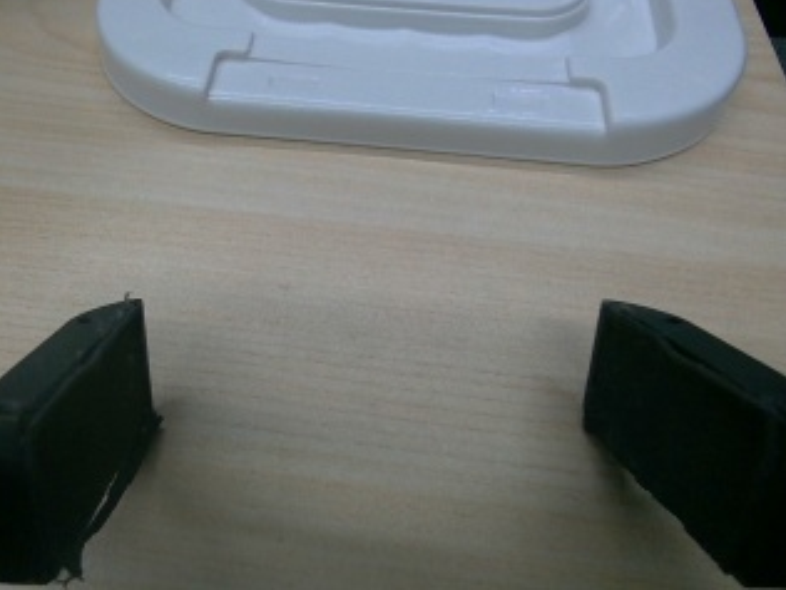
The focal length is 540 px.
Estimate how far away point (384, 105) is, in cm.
12.5
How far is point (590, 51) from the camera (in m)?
0.142
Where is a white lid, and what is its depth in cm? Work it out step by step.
Location: (545, 75)
Edges: (110, 78), (737, 78)
Span in the image = 737 - 110 = 627 px
True span ≈ 15.1 cm
Distance from the camera = focal length * true span / span in the image = 540 * 15.1 / 627 = 13.0 cm
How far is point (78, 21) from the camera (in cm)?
15.8
